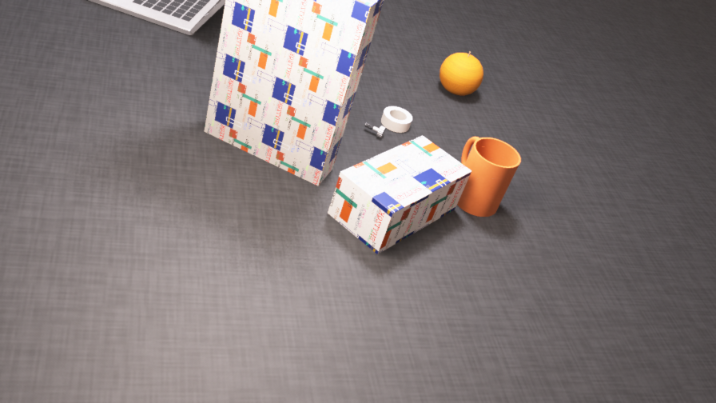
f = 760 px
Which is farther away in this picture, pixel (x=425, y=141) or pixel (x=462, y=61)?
pixel (x=462, y=61)

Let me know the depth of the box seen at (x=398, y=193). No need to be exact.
1.05 meters

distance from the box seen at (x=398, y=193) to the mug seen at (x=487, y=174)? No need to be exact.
0.17 meters

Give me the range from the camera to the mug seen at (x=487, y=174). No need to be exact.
1.14 meters

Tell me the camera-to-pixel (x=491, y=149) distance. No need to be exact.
1.20 meters

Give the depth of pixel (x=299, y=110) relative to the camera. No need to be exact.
1.09 meters

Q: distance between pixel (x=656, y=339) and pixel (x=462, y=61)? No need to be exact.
0.62 meters

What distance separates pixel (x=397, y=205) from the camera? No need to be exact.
1.03 meters

